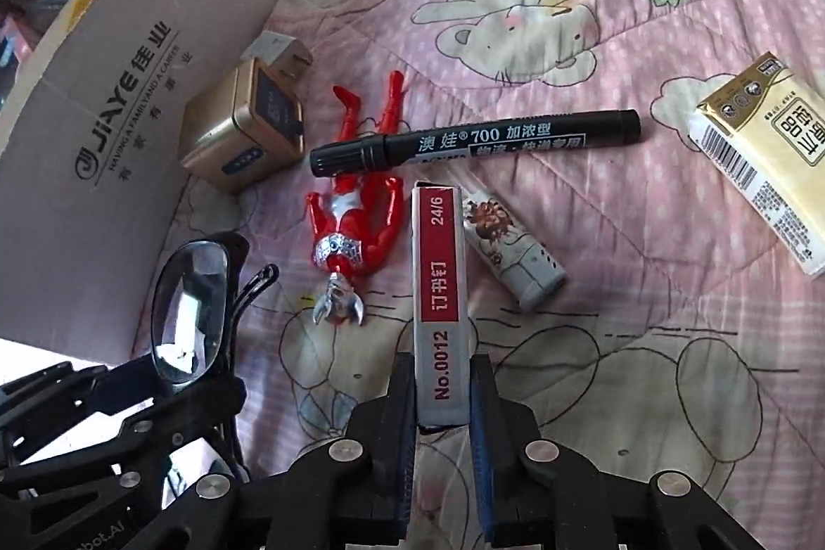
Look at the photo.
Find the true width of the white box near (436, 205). 0.014 metres
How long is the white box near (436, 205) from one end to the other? 0.067 metres
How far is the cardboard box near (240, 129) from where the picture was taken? 0.182 metres
